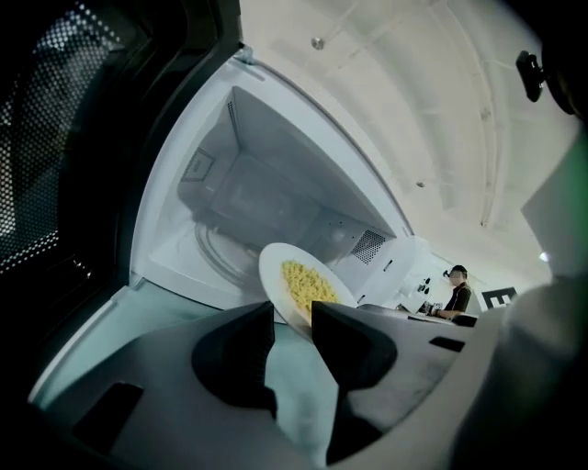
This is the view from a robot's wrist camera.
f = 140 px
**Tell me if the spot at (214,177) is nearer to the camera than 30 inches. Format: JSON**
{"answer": true}

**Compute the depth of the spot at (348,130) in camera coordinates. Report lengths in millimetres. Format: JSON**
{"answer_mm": 110}

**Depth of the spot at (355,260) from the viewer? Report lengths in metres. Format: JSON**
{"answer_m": 0.246}

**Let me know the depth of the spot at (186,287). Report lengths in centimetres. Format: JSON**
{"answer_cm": 13.1}

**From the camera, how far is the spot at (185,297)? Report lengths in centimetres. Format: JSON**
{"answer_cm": 14.0}

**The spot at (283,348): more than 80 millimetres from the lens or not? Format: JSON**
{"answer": true}

